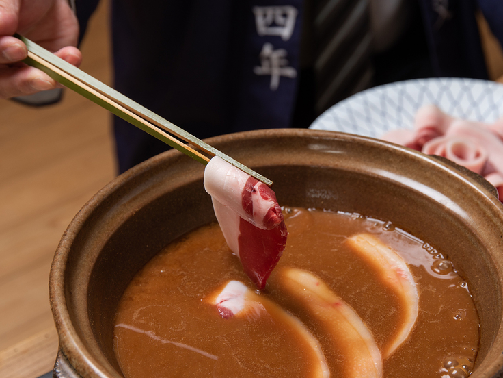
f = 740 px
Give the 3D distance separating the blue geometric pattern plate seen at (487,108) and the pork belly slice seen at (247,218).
Approximately 297 millimeters
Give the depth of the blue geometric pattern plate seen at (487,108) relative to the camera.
Approximately 609 millimeters
